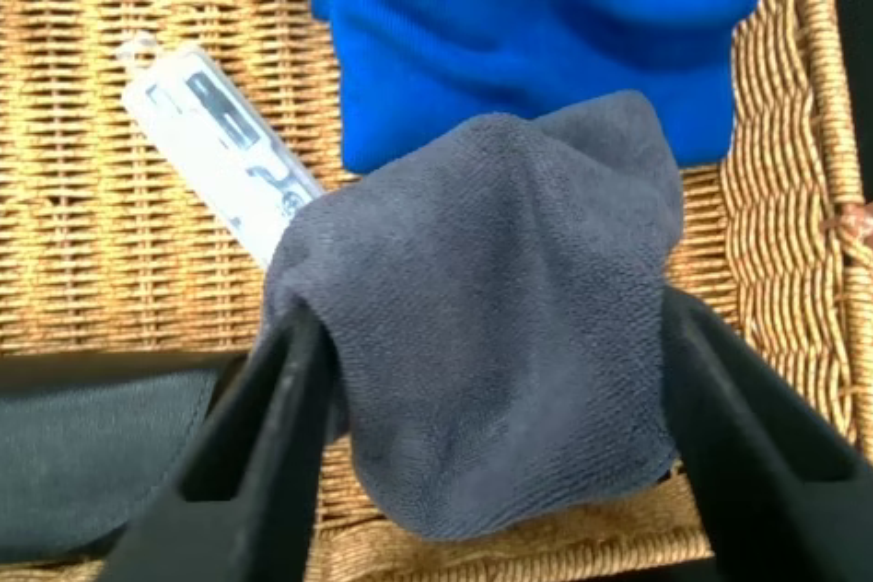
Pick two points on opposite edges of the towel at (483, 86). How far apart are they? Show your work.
Actual size ≈ 15.0 cm
Opposite edges: (341, 86), (730, 86)
Size in pixels = 730 - 341 = 389 px
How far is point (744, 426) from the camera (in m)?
0.085
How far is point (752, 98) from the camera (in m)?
0.228
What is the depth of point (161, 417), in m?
0.187
